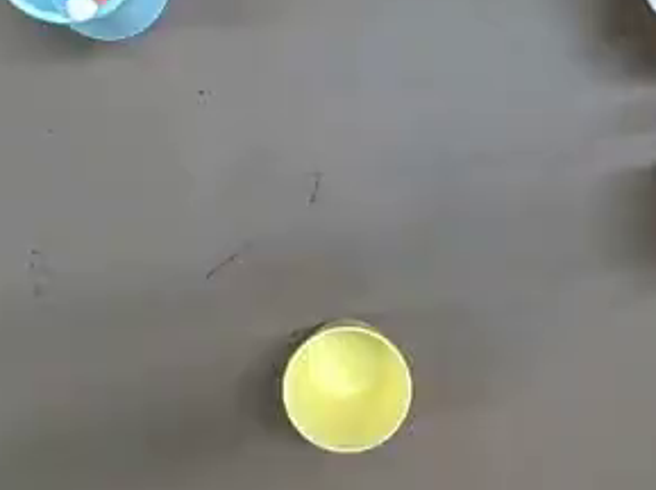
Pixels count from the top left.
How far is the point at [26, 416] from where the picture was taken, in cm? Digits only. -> 60.6
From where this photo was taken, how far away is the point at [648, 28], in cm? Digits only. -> 56.7
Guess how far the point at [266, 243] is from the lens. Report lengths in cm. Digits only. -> 59.0
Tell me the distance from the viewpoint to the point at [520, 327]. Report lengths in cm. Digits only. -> 59.1
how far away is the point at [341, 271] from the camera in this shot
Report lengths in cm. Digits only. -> 59.1
